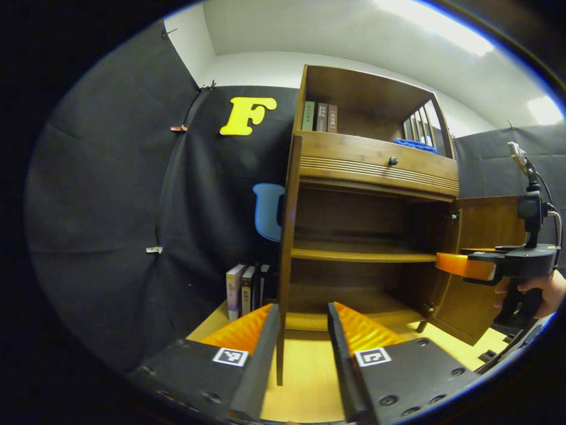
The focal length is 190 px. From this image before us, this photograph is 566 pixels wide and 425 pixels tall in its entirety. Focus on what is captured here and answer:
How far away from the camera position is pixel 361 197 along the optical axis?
0.80 m

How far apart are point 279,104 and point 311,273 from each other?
1.05 metres

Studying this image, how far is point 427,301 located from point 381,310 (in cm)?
19.3

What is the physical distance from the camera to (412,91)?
51.7 centimetres

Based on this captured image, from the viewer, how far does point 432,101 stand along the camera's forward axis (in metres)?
0.47

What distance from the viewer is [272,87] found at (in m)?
0.95

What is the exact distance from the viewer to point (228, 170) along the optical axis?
0.90 metres

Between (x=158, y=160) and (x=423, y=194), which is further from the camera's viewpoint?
(x=158, y=160)

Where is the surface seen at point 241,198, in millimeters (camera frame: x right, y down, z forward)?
(-204, -80, 904)

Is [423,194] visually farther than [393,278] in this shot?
No

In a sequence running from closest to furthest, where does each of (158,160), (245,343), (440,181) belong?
(245,343), (440,181), (158,160)

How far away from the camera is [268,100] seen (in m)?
0.93

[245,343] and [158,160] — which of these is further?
[158,160]

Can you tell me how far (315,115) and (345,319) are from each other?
0.81 metres

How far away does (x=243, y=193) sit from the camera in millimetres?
903

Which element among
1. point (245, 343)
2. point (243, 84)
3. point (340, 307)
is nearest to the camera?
point (245, 343)

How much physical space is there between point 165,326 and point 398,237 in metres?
1.39

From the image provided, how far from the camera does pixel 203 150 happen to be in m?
0.89

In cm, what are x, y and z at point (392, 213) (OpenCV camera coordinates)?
(51.0, 0.6, 77.8)

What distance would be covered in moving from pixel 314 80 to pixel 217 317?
120.5 cm

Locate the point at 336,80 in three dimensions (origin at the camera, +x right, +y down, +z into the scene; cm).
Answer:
(21.2, -65.5, 60.6)

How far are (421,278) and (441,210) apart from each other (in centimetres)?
32.3

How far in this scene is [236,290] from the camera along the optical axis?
2.035ft
